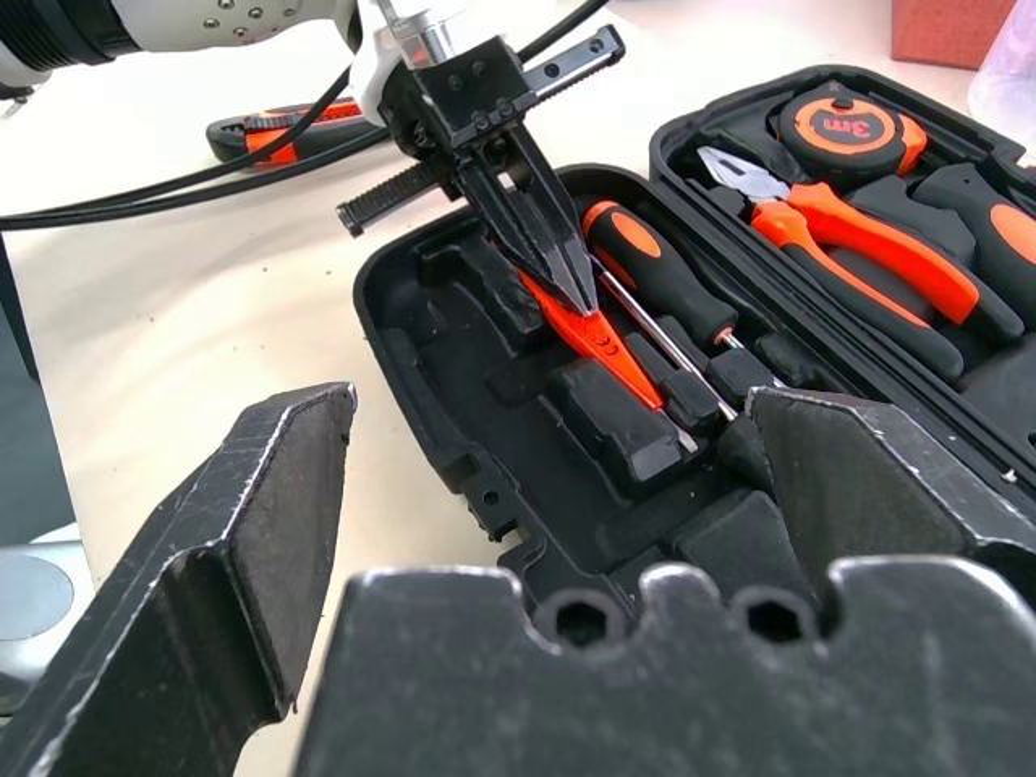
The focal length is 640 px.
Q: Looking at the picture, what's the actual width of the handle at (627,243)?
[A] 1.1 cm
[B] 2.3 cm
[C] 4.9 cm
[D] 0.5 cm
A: B
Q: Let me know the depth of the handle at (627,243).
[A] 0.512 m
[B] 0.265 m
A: B
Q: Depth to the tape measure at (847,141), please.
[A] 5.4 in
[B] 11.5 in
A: B
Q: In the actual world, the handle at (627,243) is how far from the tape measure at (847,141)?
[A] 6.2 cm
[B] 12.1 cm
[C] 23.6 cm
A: B
